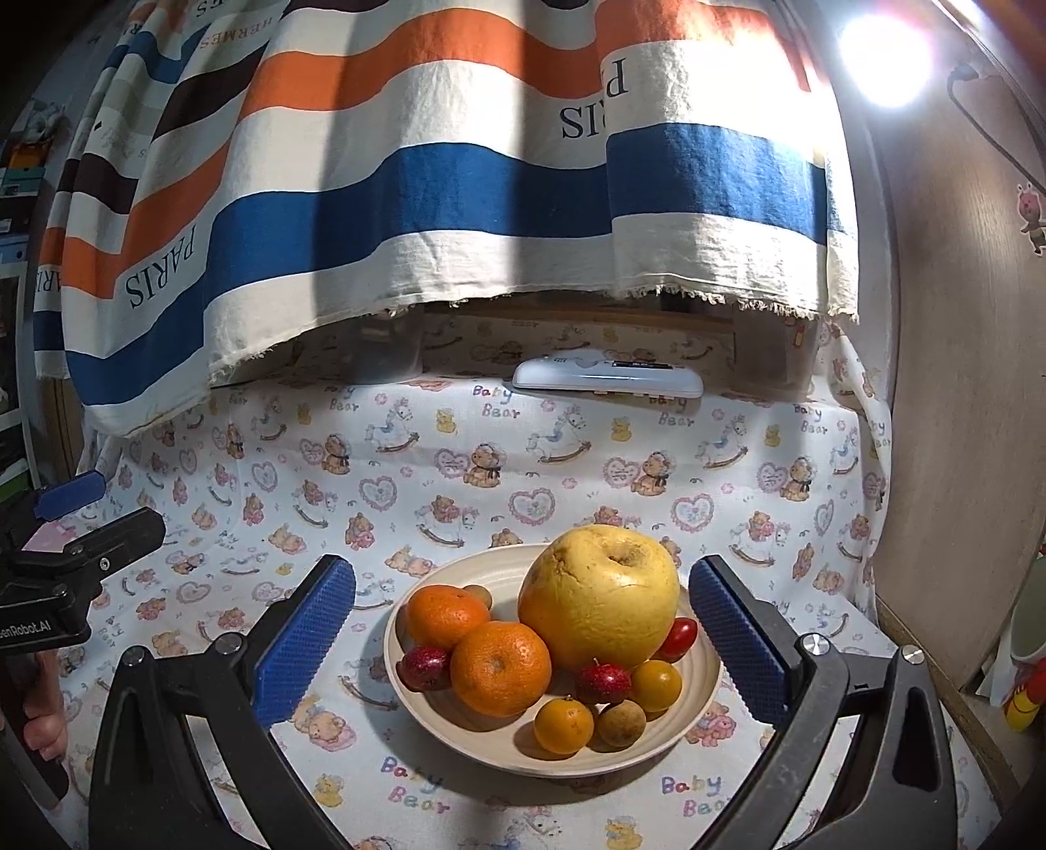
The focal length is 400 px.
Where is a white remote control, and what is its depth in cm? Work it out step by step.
Location: (607, 379)
Endpoints: (516, 367), (702, 378)
Apparent size = √((702 - 516)² + (378 - 367)²) = 186 px
Physical size ≈ 13.7 cm
Depth = focal length · physical size / apparent size = 400 · 13.7 / 186 = 29.5 cm
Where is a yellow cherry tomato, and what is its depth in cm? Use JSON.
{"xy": [656, 684], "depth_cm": 16.7}
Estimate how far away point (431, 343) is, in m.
0.411
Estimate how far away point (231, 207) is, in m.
0.180
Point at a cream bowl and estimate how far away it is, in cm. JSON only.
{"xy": [708, 673], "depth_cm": 17.6}
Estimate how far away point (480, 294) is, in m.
0.255
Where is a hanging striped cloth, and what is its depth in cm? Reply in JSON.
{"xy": [425, 163], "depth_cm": 20.6}
